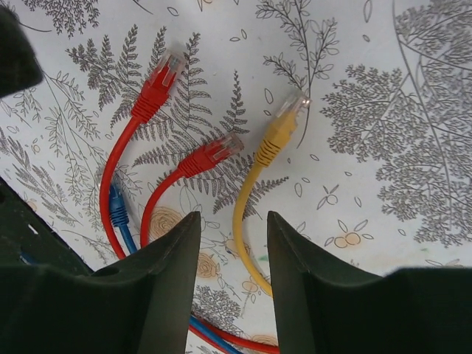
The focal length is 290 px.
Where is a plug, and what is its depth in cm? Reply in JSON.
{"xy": [209, 155], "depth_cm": 17.5}
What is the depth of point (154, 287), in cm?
6.5
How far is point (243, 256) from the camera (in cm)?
20.6
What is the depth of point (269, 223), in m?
0.137
